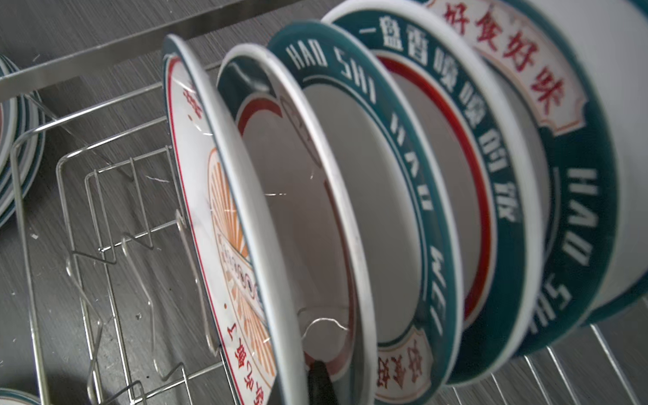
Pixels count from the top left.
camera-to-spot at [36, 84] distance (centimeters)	16.4
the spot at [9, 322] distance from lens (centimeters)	22.4
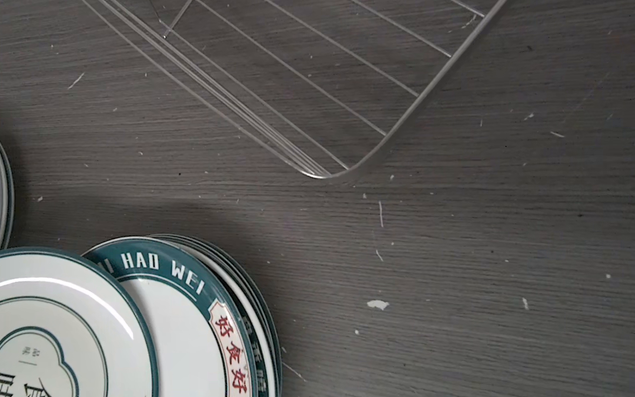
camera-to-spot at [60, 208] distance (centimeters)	33.3
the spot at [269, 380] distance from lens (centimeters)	23.5
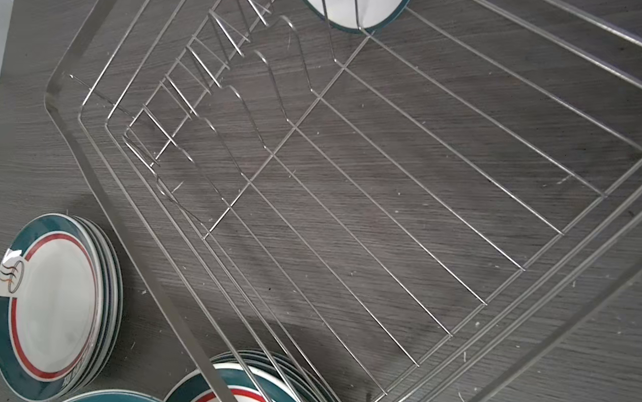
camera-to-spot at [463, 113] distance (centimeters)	30.5
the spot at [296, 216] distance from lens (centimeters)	32.3
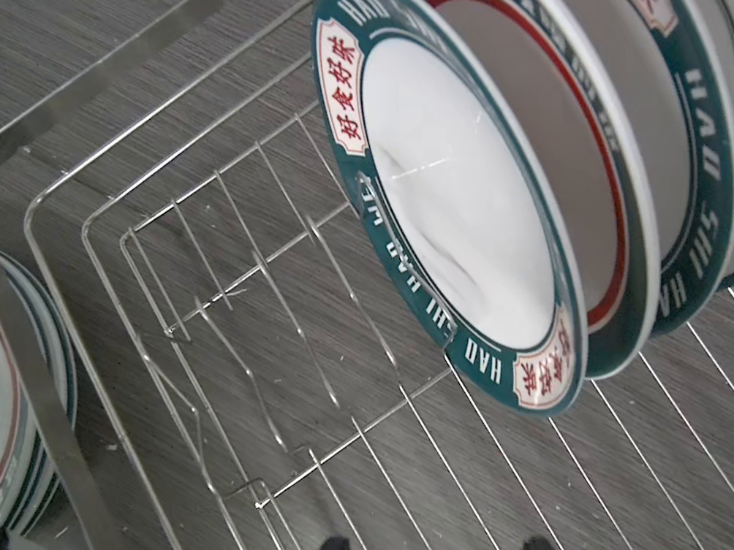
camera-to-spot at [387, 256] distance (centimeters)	27.9
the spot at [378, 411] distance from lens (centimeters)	30.2
